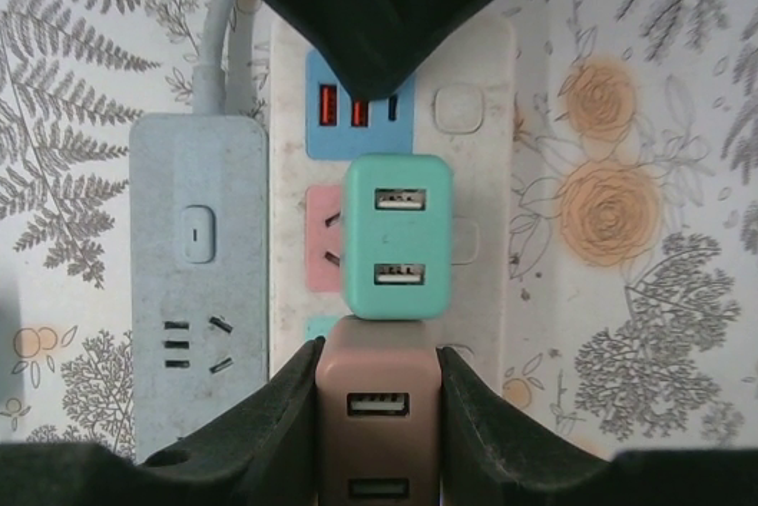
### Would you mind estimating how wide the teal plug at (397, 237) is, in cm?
roughly 2.5 centimetres

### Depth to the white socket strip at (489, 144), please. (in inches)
Around 7.1 inches.

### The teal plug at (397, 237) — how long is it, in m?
Estimated 0.039 metres.

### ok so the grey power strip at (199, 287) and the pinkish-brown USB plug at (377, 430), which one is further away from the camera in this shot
Farther: the grey power strip

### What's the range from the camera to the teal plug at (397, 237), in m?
It's roughly 0.135 metres from the lens.

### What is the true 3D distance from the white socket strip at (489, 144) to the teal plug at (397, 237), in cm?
About 6.4 centimetres, straight-line.

